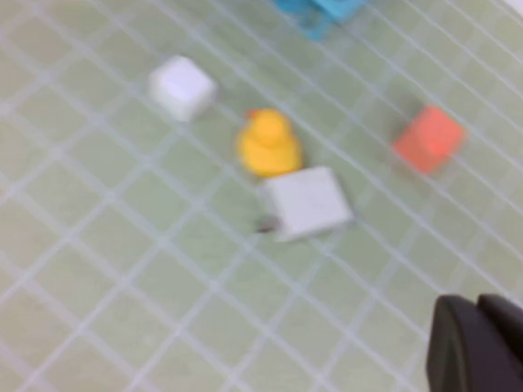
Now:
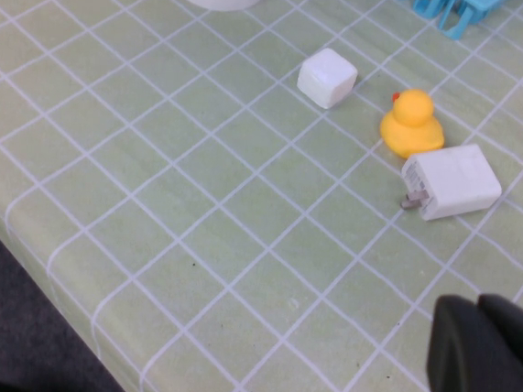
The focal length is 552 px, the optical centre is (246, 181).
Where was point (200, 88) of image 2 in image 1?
[43, 97]
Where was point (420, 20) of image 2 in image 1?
[282, 16]
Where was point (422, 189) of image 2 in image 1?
[277, 215]
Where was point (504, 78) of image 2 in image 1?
[357, 84]
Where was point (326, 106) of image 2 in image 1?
[184, 119]
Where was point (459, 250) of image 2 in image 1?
[309, 269]
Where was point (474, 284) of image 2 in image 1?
[325, 305]
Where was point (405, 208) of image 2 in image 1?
[261, 231]
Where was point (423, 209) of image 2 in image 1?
[278, 233]
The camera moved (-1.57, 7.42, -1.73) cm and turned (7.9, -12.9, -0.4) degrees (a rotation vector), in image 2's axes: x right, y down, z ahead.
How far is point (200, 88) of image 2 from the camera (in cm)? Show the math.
Match in image 1: (43, 97)
Lens distortion: small
With the camera's turn undone = (43, 97) rotated by (-7.9, 12.9, 0.4) degrees = (177, 176)
Disparity in y = 176 - 88 = 88 px
Pixels from centre = 176 - 181 = -5 px
Depth = (focal length × move down - pixels from centre × move ahead) / disparity = (552 × 7.42 - (-5) × (-1.73)) / 88 = (4095.84 - 8.65) / 88 = 4087.19 / 88 = 46.4 cm
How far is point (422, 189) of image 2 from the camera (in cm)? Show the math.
Match in image 1: (277, 215)
Lens distortion: small
With the camera's turn undone = (277, 215) rotated by (-7.9, 12.9, 0.4) degrees = (407, 296)
Disparity in y = 296 - 189 = 107 px
Pixels from centre = 296 - 181 = 115 px
Depth = (focal length × move down - pixels from centre × move ahead) / disparity = (552 × 7.42 - 115 × (-1.73)) / 107 = (4095.84 - (-198.95)) / 107 = 4294.79 / 107 = 40.1 cm
